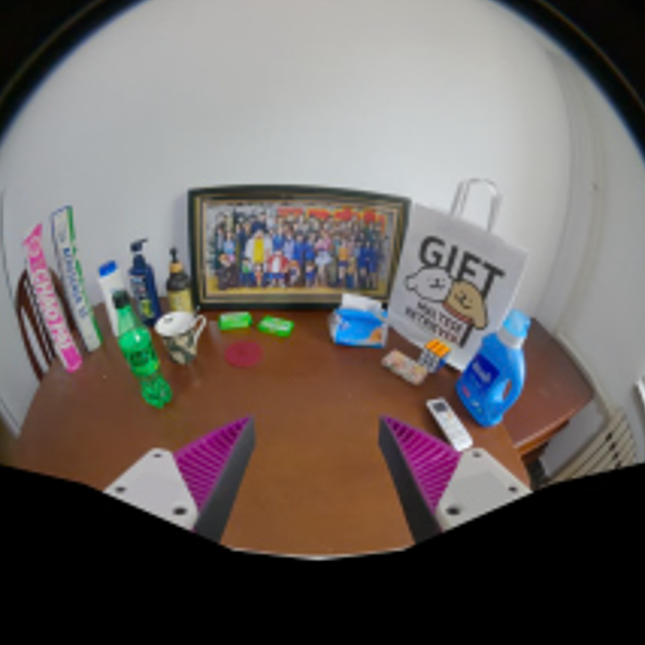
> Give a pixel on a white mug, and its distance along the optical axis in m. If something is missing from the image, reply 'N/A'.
[183, 334], 0.505 metres
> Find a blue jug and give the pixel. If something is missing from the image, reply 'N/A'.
[495, 370]
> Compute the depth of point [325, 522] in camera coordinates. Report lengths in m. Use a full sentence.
As far as I can tell, point [325, 522] is 0.312 metres from the camera.
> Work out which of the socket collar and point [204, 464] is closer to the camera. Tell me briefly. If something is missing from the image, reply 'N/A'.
N/A
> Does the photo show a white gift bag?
Yes.
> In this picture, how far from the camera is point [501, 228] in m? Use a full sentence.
As far as I can tell, point [501, 228] is 0.856 metres from the camera.
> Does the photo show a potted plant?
No.
